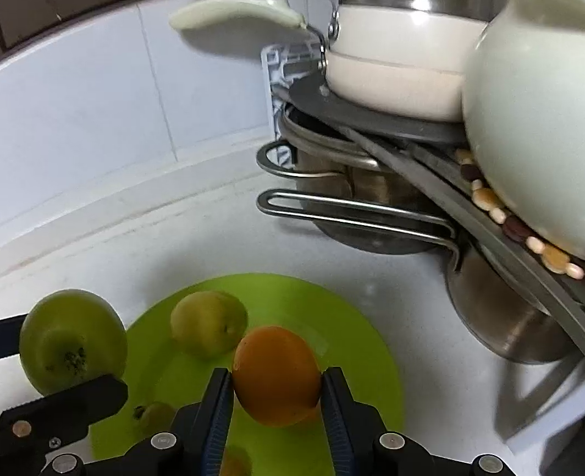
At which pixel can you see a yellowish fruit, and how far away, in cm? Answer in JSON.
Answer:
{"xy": [209, 324], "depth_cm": 21.8}

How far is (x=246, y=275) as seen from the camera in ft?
0.92

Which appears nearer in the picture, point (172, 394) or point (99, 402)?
point (99, 402)

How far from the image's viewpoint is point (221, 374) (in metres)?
0.11

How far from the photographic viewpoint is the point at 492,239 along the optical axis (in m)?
0.15

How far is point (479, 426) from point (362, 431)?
0.594 ft

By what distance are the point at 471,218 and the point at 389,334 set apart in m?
0.13

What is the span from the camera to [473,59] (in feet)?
0.47

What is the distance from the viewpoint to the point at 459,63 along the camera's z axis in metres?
0.20

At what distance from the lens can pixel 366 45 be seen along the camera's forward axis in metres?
0.22

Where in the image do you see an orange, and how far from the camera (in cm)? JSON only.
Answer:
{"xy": [276, 375], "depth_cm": 10.4}

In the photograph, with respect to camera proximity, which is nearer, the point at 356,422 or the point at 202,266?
the point at 356,422

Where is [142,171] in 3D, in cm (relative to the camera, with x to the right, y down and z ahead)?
(-18.2, -8.6, 38.2)

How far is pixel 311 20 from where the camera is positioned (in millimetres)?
348

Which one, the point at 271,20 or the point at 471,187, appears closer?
the point at 471,187

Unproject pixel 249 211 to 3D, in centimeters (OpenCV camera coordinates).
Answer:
(-4.9, -3.0, 38.4)

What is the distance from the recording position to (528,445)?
14.0 cm

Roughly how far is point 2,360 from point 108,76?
32.3cm

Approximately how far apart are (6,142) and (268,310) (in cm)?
35.2
